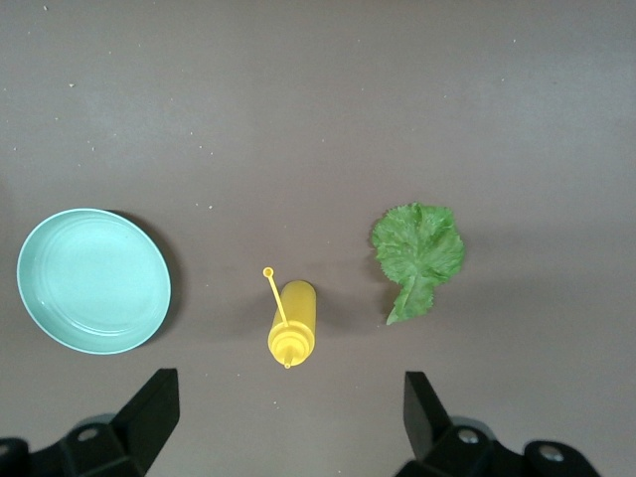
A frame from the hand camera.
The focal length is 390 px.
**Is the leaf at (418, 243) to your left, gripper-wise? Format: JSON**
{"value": false}

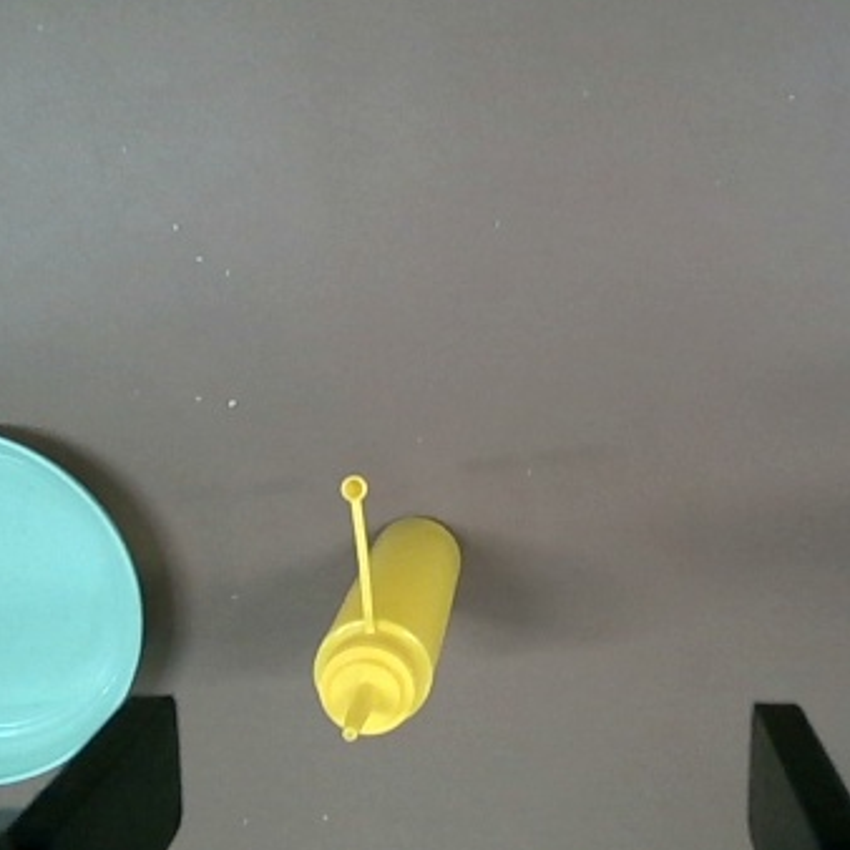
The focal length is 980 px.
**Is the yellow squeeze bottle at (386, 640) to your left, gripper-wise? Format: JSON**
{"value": true}

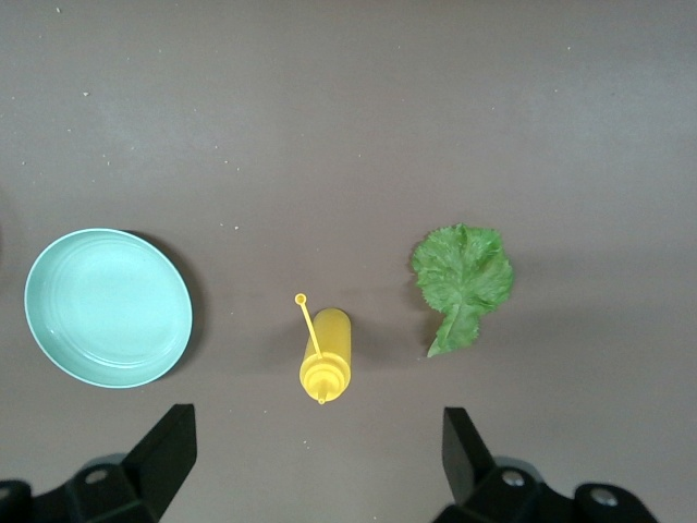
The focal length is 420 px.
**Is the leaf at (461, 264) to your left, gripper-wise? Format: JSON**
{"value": false}

